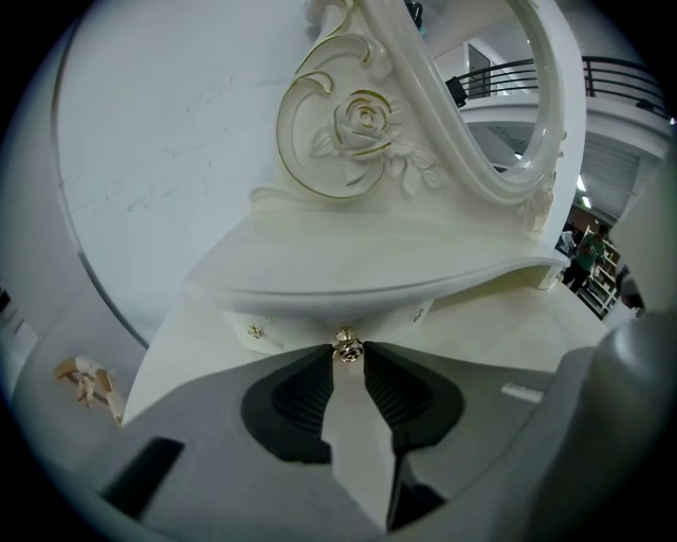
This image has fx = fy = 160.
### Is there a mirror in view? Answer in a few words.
Yes, there is.

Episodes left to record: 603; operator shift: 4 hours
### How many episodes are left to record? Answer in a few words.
603 episodes

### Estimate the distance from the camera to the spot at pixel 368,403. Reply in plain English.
From where the picture was taken, the spot at pixel 368,403 is about 11 cm away.

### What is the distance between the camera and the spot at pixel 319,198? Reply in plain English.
The distance from the camera to the spot at pixel 319,198 comes out to 17 cm.

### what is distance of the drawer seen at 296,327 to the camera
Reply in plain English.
The distance between the lens and the drawer seen at 296,327 is 12 cm.

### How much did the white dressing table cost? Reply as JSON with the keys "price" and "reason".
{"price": null, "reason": "The photo can't show what it cost."}

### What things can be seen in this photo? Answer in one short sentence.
A white dressing table with a mirror and a carved rose, a small drawer with a knob, gripper fingers, a railing, and people in the background.

